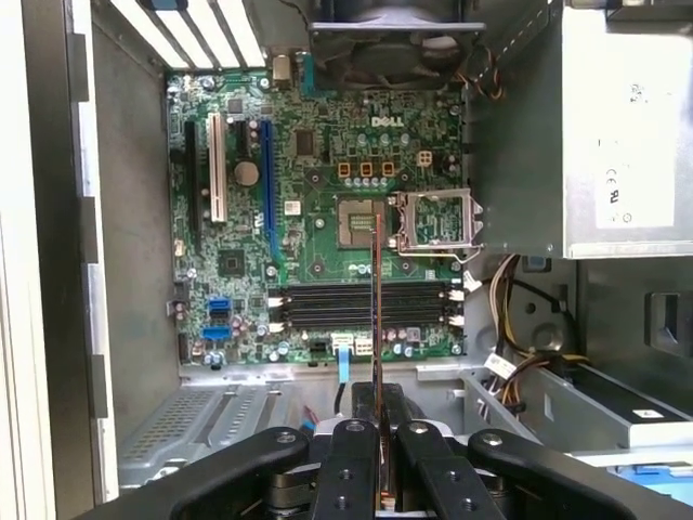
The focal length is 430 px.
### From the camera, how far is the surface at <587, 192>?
0.224 metres or so.

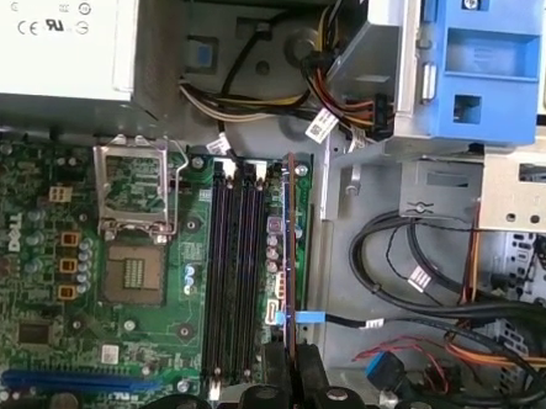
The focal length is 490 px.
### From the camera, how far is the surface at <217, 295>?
0.334 metres or so.

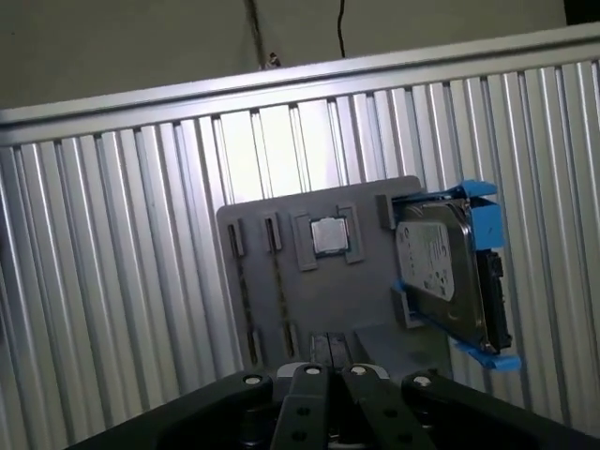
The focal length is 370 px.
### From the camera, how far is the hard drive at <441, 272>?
0.270 metres or so.

